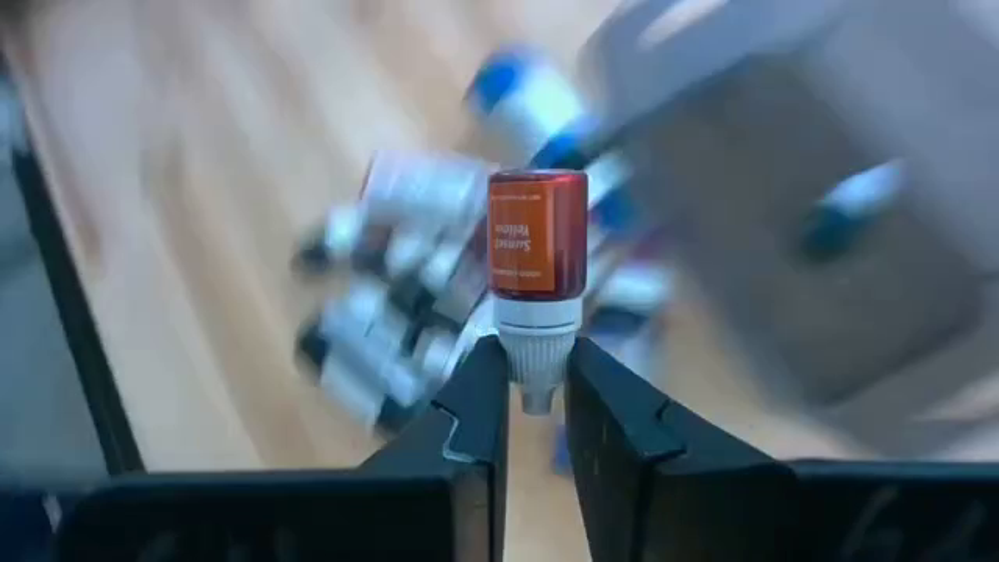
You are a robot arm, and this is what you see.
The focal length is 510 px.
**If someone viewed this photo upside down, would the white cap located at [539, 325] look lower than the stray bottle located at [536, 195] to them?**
No

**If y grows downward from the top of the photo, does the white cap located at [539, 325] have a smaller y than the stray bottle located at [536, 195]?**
No

